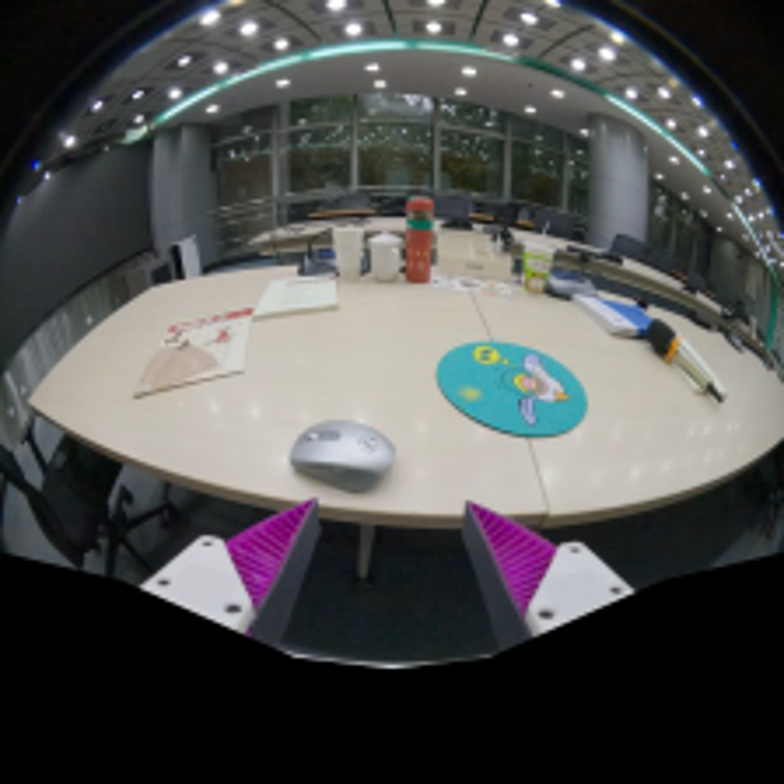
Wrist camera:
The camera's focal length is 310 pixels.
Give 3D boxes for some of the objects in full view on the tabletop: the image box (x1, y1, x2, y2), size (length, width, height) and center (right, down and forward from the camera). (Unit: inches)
- silver computer mouse: [290, 420, 396, 494], [3.5, 2.1, 1.3], [-1.7, 2.3, 10.8] in

